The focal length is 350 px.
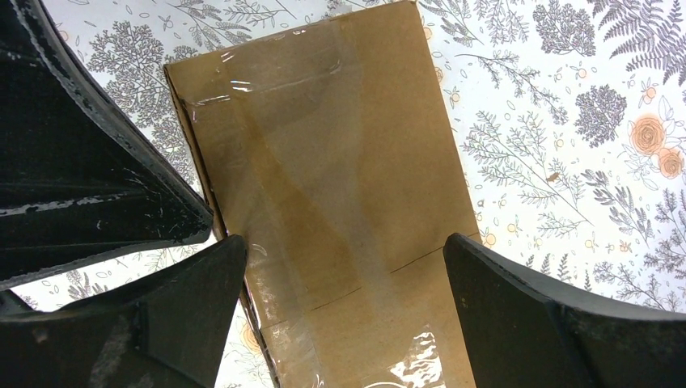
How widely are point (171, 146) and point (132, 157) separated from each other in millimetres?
202

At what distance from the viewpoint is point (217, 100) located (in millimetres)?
145

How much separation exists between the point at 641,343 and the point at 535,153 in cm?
32.8

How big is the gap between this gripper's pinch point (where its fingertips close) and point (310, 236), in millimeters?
16

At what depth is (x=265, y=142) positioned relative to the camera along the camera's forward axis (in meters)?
0.149

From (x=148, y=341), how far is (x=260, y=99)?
0.102 meters

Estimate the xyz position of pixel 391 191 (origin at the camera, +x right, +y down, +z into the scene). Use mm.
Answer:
(20, -3, 157)

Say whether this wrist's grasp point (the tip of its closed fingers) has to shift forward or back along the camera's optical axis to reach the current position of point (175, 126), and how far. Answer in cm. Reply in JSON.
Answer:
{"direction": "forward", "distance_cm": 14.3}

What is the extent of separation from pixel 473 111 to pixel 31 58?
0.318 metres

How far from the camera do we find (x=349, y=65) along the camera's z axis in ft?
0.495

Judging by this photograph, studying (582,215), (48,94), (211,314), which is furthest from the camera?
(582,215)

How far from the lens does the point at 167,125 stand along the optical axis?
29.1 centimetres

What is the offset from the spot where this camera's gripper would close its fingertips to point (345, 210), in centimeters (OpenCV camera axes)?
(0.0, -1.3, 0.6)

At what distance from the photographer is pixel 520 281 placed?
0.297 feet

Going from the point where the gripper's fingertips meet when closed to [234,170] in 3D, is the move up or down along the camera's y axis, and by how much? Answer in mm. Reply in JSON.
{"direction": "up", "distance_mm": 30}

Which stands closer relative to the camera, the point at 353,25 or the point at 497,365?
the point at 497,365

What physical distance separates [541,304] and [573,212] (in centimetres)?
33.0

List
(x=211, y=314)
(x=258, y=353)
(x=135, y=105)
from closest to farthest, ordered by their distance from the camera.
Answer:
(x=211, y=314), (x=135, y=105), (x=258, y=353)

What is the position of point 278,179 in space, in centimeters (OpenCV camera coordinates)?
(-2.9, -0.8, 15.1)

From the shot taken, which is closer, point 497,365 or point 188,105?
point 497,365

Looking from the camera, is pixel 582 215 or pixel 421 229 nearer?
pixel 421 229

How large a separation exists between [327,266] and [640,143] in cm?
38.0

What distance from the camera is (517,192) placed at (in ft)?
1.112

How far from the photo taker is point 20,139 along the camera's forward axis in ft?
0.290

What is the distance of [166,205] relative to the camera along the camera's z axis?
12.6 cm

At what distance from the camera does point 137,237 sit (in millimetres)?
124

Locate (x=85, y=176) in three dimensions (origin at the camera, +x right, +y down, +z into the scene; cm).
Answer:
(-7.8, -0.6, 10.3)
